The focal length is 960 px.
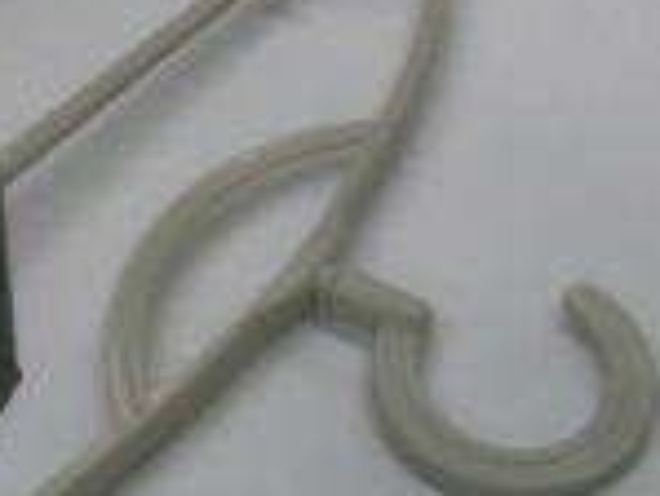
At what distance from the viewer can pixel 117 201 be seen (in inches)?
11.23

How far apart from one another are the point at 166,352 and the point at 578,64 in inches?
6.32

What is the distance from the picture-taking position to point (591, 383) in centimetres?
22.7

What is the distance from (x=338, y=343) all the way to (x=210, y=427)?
0.123ft

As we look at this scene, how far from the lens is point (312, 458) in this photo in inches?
8.65

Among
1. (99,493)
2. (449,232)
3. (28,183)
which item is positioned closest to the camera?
(99,493)

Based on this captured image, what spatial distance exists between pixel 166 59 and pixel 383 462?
0.176 metres

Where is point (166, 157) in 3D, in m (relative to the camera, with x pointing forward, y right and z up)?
(0.297, -0.051, 0.029)

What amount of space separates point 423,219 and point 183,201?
0.068m

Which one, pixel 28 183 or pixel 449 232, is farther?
pixel 28 183

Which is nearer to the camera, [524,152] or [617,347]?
[617,347]

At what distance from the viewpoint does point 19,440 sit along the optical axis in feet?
0.755

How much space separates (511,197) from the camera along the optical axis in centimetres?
27.0

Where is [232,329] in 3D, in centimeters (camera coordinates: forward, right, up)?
(23.8, -2.4, -2.0)

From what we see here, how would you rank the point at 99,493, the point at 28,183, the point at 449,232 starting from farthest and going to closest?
the point at 28,183 → the point at 449,232 → the point at 99,493

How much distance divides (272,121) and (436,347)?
4.02 inches

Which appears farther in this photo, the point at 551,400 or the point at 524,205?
the point at 524,205

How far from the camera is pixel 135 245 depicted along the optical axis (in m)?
0.266

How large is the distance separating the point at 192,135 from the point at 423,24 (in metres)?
0.085

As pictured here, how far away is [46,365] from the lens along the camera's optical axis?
24.5 cm

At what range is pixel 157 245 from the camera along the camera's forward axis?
26.5 cm

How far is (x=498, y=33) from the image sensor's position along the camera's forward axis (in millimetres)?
323

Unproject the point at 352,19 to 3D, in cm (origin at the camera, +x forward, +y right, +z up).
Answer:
(33.8, 0.8, 8.2)
